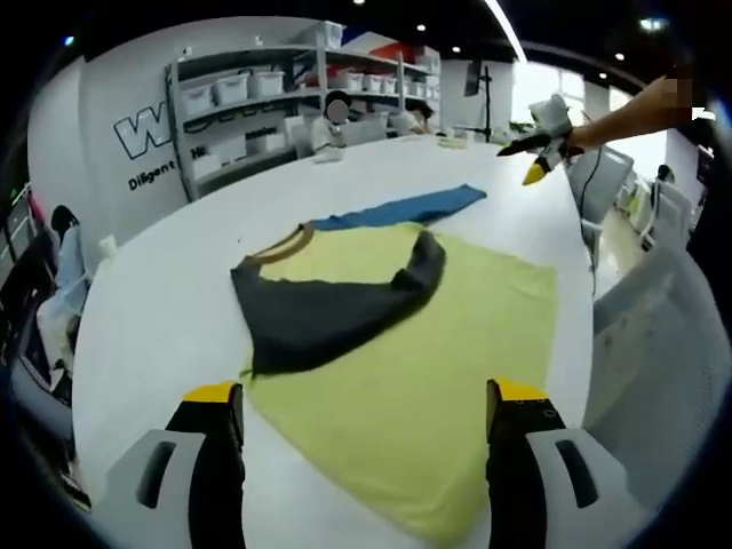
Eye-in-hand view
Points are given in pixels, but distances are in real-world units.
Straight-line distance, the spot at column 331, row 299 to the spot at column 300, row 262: 10.1 centimeters.
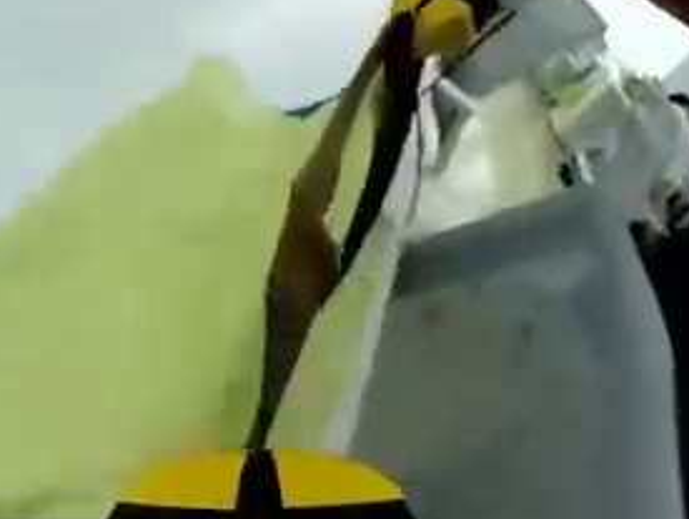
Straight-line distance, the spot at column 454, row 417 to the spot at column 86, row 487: 21.8 centimeters.
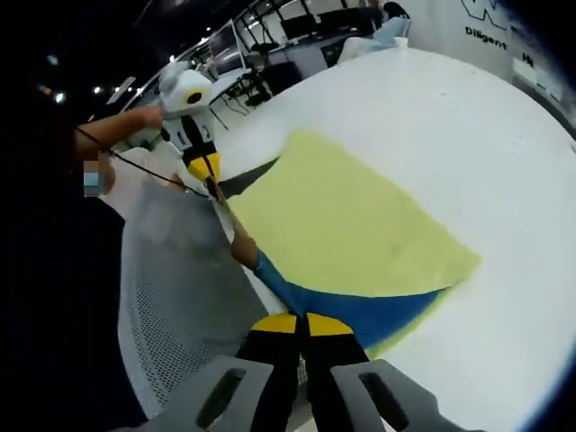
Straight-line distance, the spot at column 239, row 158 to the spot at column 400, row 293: 41.5 centimeters.
